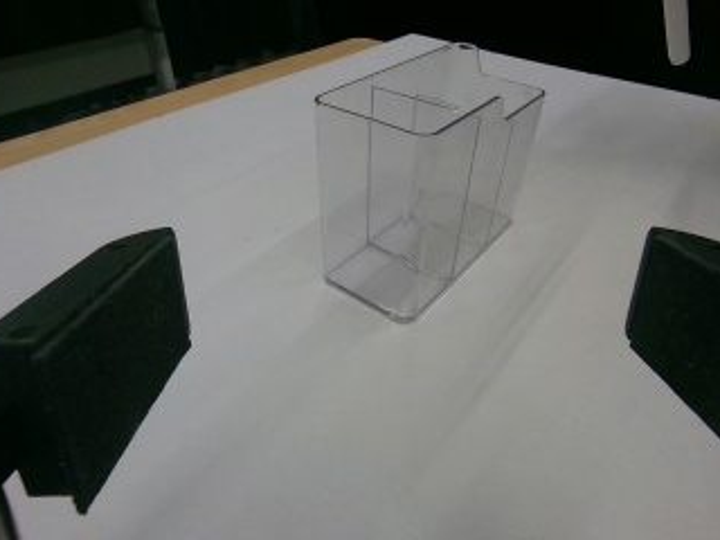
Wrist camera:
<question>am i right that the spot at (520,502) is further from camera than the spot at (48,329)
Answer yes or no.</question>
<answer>yes</answer>
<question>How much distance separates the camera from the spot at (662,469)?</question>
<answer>7.3 in</answer>
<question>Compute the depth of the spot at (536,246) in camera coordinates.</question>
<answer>12.1 in</answer>
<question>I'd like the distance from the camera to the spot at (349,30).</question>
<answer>44.9 in</answer>
